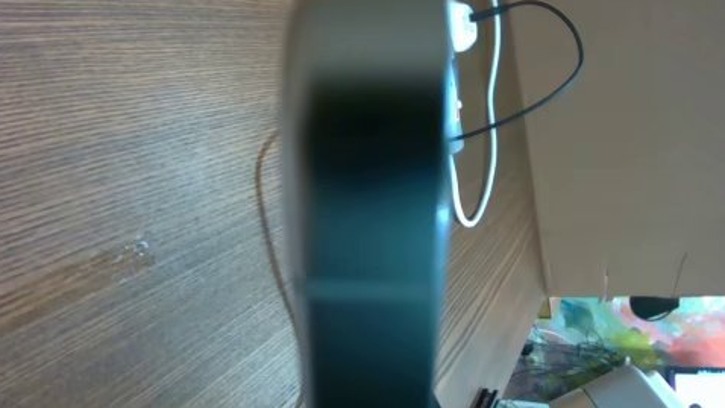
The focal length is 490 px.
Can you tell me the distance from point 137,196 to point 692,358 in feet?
8.677

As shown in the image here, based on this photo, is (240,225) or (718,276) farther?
(718,276)

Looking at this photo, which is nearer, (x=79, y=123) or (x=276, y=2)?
(x=79, y=123)

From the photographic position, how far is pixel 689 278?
2.641 ft

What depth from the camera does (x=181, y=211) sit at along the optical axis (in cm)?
26.2

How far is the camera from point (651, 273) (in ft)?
2.731

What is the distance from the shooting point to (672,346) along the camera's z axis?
2217mm

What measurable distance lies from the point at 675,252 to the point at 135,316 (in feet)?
2.792

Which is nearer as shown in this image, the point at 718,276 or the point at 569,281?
the point at 718,276

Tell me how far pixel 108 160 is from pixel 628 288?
885mm

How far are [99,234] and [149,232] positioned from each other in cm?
2.5

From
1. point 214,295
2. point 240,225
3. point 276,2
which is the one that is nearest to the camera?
point 214,295

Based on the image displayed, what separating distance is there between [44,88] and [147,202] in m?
0.065

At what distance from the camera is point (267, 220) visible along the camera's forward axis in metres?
0.316

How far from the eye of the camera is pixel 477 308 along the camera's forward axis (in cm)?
61.9

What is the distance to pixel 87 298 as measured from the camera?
0.715 ft

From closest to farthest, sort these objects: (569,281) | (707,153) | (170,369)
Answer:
(170,369) → (707,153) → (569,281)

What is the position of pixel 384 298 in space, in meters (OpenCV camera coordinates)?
(0.002, 0.010, 0.050)

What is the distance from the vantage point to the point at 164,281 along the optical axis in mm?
250

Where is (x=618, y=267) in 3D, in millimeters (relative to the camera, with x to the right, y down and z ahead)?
(458, 114, 857)

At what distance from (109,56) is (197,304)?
0.130m

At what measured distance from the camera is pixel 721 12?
66.8 cm

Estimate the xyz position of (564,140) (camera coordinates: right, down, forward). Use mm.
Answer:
(347, -109, 832)
